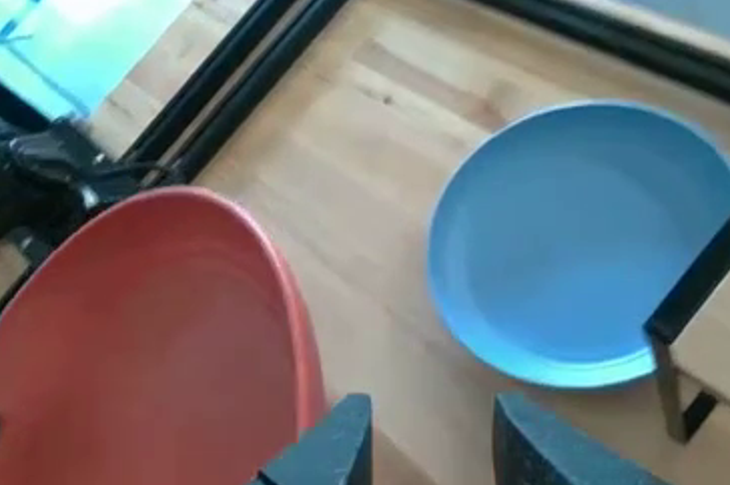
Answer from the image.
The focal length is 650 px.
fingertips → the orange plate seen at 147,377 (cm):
15.8
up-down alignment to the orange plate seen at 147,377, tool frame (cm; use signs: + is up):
-5.1
